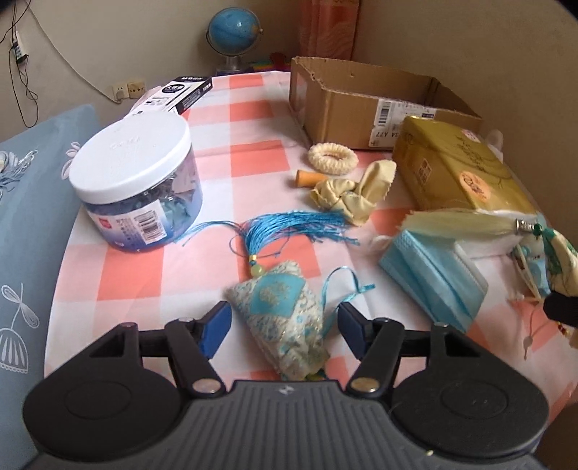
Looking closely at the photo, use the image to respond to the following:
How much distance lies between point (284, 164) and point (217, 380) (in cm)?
22.6

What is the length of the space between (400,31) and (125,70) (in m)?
1.155

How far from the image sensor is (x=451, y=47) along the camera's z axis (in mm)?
350

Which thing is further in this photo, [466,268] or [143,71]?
[143,71]

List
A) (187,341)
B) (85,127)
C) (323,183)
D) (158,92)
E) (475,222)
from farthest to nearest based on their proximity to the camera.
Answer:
(85,127)
(158,92)
(323,183)
(475,222)
(187,341)

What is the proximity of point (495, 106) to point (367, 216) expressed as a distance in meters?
0.372

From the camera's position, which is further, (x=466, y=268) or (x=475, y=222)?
(x=466, y=268)

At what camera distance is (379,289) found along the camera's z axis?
0.178 metres

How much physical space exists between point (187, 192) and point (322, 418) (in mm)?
182

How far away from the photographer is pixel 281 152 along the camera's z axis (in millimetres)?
268

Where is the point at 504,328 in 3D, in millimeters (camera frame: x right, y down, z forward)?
(177, 69, 156)

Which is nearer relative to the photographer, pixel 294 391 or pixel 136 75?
pixel 294 391

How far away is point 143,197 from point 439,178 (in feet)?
0.718

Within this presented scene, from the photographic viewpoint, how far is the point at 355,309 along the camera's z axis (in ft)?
0.428

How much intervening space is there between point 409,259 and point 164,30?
129.1 cm

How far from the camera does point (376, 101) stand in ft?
0.737

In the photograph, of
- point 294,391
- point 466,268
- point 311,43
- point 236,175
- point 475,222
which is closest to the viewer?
point 294,391

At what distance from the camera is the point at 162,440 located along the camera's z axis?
0.127 feet

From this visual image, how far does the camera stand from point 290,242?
0.201 metres

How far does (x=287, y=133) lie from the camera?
0.291 metres

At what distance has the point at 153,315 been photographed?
161 millimetres

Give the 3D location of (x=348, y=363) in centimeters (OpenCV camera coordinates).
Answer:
(3.7, 7.2, 14.7)

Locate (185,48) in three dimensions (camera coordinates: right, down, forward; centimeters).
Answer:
(-45.0, -87.1, 90.9)
